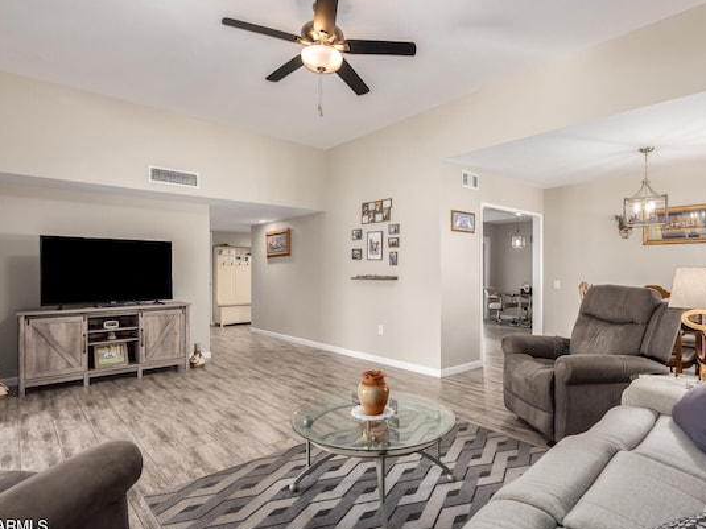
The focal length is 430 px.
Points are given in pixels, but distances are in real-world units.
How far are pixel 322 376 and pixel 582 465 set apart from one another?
137 inches

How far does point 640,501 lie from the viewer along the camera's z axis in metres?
1.28

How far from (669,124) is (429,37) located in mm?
2164

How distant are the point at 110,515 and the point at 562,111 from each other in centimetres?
393

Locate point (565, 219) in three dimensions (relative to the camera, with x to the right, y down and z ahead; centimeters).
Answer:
(312, -66, 613)

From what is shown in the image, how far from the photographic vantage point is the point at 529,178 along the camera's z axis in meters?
5.62

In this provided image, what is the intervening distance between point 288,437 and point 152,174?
3337 mm

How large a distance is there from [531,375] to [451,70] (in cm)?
268

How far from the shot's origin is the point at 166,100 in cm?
464

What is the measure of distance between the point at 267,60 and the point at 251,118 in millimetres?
1469

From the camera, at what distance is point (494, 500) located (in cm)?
137

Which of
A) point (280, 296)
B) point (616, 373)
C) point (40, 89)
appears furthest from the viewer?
point (280, 296)

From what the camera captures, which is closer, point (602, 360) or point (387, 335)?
point (602, 360)

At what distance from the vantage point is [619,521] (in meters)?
1.18

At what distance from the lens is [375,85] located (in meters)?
4.11

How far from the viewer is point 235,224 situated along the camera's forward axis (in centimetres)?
818

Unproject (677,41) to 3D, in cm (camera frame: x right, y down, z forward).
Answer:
(227, -156, 289)

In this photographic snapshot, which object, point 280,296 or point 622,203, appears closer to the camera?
point 622,203

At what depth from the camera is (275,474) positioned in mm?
2466

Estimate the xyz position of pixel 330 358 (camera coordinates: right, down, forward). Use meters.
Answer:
(-0.29, 1.26, 5.75)

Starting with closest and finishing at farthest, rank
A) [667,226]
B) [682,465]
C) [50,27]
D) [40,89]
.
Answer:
1. [682,465]
2. [50,27]
3. [40,89]
4. [667,226]

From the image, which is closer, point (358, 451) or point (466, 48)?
point (358, 451)

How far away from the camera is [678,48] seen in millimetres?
2882
